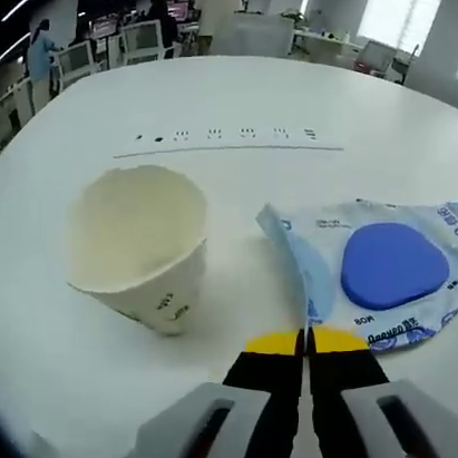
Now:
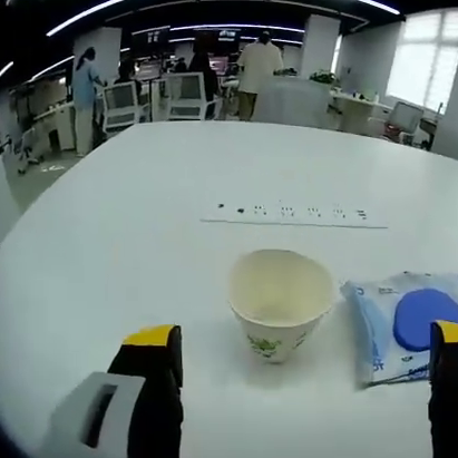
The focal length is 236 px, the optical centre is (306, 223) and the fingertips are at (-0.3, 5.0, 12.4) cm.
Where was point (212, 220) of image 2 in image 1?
[127, 154]
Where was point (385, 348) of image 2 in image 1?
[327, 304]
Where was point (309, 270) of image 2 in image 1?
[176, 191]
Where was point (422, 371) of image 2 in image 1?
[390, 339]
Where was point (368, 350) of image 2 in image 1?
[303, 309]
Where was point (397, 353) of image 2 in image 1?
[346, 312]
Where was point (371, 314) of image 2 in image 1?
[305, 256]
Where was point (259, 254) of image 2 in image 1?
[108, 180]
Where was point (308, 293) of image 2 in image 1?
[179, 229]
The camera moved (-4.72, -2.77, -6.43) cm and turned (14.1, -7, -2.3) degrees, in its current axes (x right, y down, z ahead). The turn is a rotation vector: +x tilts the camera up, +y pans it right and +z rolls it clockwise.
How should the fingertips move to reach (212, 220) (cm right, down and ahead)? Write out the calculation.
In image 1: (127, 154)
Lens distortion: too large to triangulate
Estimated depth ≈ 31.3 cm
Right of the camera ≈ -13.2 cm
Down from the camera ≈ -0.5 cm
Offset = (right, down, depth) − fingertips = (-13.2, -0.5, 31.3) − (-0.3, 5.0, 12.4) = (-12.9, -5.5, 18.9) cm
Would closing now pinch that exact spot? no
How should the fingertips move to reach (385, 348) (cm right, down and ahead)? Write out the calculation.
In image 1: (327, 304)
Lens distortion: too large to triangulate
Estimated depth ≈ 19.1 cm
Right of the camera ≈ 7.4 cm
Down from the camera ≈ 11.7 cm
Offset = (right, down, depth) − fingertips = (7.4, 11.7, 19.1) − (-0.3, 5.0, 12.4) = (7.7, 6.7, 6.7) cm
Would closing now pinch that exact spot? no
